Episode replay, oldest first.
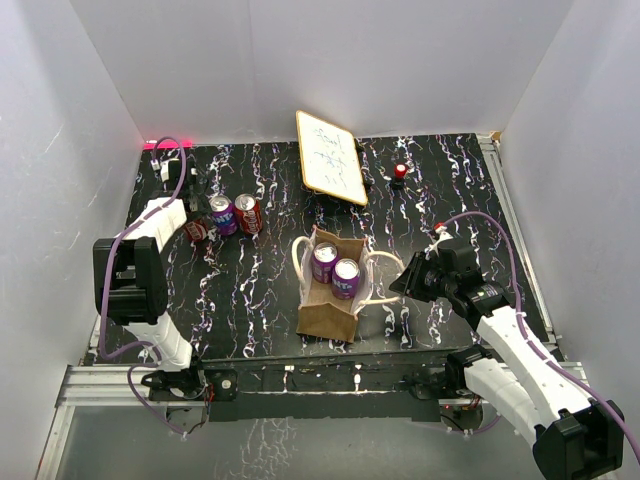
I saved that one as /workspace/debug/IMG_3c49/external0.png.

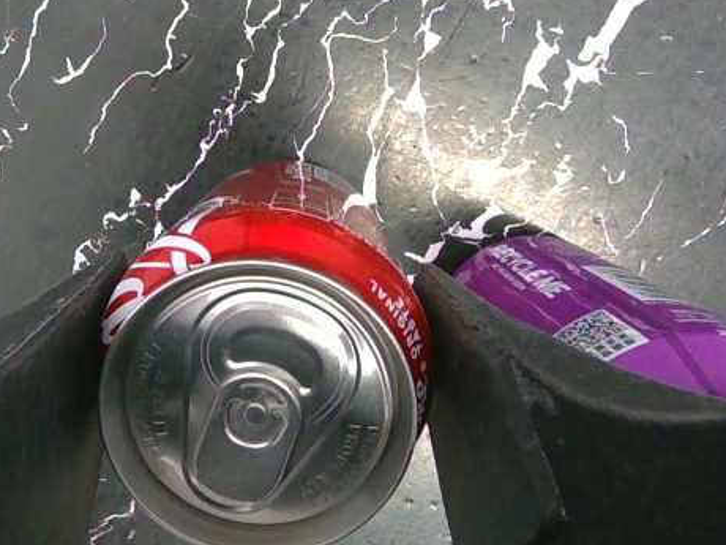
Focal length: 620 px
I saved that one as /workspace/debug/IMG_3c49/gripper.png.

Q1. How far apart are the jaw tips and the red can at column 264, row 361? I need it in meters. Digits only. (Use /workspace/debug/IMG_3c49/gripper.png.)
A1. 0.049

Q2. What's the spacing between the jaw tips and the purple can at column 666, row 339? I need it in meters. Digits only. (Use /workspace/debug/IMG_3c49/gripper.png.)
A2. 0.083

